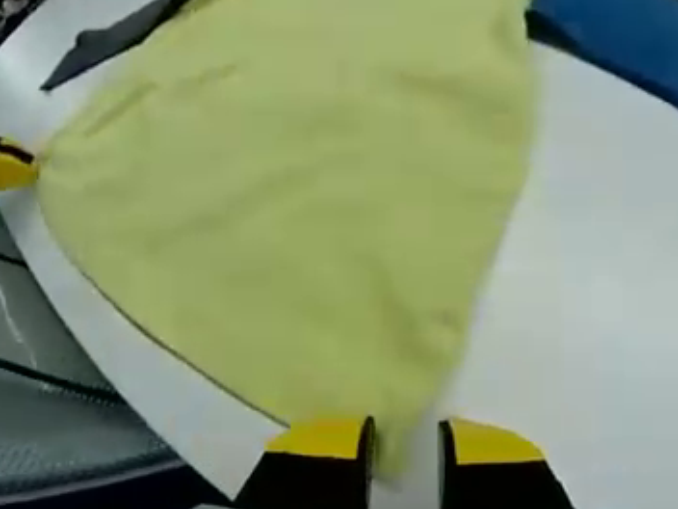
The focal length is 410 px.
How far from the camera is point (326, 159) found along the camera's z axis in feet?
0.609

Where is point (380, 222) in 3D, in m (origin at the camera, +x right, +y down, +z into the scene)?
(0.016, -0.012, 0.161)

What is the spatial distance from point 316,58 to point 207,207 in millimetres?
111

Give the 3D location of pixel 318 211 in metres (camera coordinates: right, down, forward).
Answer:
(-0.009, -0.018, 0.173)

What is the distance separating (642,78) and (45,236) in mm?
387

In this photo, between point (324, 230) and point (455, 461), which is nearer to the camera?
point (455, 461)

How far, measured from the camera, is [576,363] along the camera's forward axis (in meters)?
0.114

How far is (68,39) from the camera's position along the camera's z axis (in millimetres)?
490

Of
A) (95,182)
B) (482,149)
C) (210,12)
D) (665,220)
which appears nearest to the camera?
(665,220)

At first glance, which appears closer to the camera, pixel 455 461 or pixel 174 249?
pixel 455 461

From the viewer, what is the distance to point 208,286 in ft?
0.567

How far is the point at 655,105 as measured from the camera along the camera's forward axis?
0.146 m

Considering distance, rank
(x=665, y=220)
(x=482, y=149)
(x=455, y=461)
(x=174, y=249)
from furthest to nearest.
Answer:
(x=174, y=249), (x=482, y=149), (x=665, y=220), (x=455, y=461)

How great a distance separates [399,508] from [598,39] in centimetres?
24.5

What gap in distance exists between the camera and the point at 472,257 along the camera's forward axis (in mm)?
143

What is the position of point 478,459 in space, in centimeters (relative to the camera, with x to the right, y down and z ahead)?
(3.0, 4.7, 8.0)

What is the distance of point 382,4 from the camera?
0.237 meters

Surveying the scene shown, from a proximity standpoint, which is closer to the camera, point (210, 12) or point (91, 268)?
point (91, 268)

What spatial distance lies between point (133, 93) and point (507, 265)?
0.304m

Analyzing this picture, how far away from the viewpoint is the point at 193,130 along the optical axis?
230 millimetres

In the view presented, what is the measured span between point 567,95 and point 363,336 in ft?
0.481

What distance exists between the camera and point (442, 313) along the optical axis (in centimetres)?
13.7

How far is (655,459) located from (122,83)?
0.425 meters
